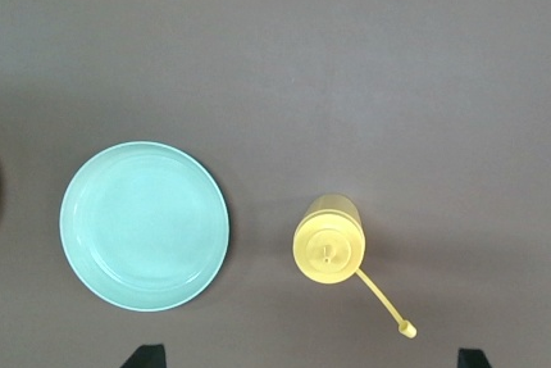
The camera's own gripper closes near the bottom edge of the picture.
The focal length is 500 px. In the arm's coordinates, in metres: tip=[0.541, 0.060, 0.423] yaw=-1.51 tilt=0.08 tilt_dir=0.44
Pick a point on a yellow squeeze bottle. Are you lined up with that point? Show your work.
Yellow squeeze bottle: pixel (329, 239)
Going straight down, the gripper lands at: (342, 237)
Offset right in the picture: about -0.010 m
Offset up in the picture: about 0.000 m
Picture right, in the arm's axes = (cos(yaw), sin(yaw)) = (cos(-1.51), sin(-1.51)) = (0.061, -0.998)
Picture up, in the arm's axes = (-sin(yaw), cos(yaw)) = (0.998, 0.061)
Move = offset right * picture right + offset up * picture up = -0.010 * (0.061, -0.998) + 0.000 * (0.998, 0.061) = (-0.001, 0.010) m
Goal = tip + move = (0.541, 0.060) + (-0.001, 0.010) = (0.540, 0.070) m
Length of the move = sqrt((-0.001)^2 + 0.010^2) = 0.010 m
Lined up (within 0.02 m)? 0.010 < 0.02, so yes
